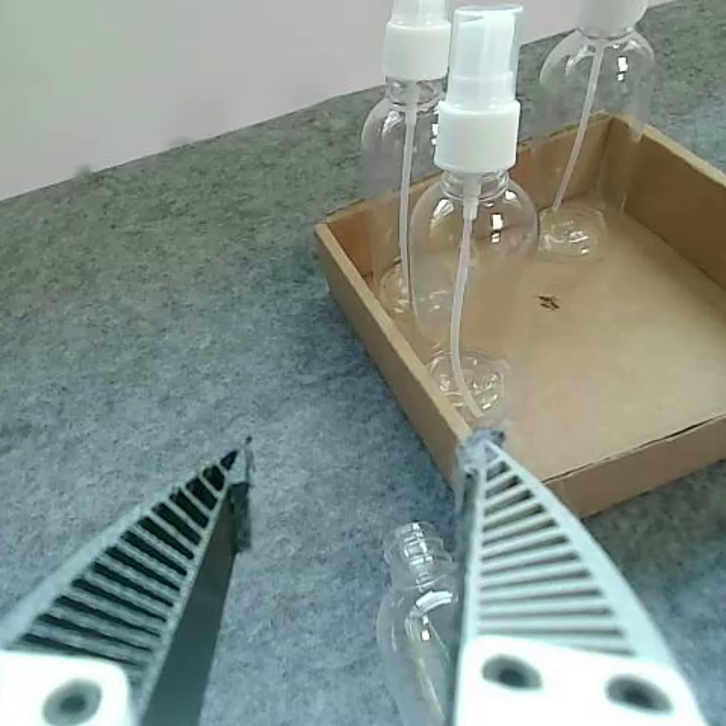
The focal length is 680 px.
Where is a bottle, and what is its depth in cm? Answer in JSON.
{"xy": [598, 74], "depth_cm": 25.7}
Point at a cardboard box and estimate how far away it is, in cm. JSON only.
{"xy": [639, 371], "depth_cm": 26.8}
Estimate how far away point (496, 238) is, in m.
0.215
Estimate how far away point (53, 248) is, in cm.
39.2
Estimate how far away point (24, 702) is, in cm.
7.3
